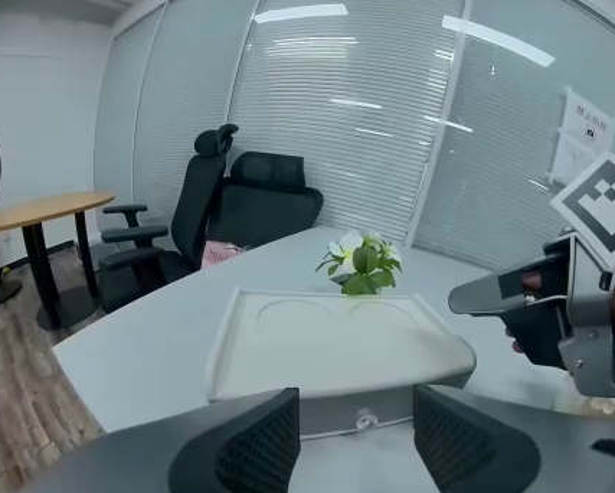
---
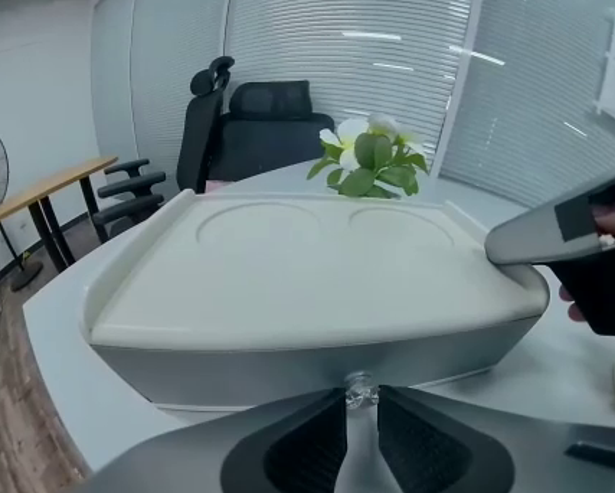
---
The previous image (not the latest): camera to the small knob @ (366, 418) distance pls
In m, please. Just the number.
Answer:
0.144
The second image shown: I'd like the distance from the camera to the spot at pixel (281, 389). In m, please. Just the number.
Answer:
0.103
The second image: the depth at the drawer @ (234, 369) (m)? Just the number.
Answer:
0.082
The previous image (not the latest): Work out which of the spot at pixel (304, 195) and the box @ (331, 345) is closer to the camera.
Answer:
box @ (331, 345)
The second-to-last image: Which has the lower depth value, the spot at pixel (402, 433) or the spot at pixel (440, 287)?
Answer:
spot at pixel (402, 433)
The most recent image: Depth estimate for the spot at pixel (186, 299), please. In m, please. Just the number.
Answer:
0.090
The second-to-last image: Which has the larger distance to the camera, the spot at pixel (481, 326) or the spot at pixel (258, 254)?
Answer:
spot at pixel (258, 254)
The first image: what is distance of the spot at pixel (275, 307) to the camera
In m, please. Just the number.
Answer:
0.232
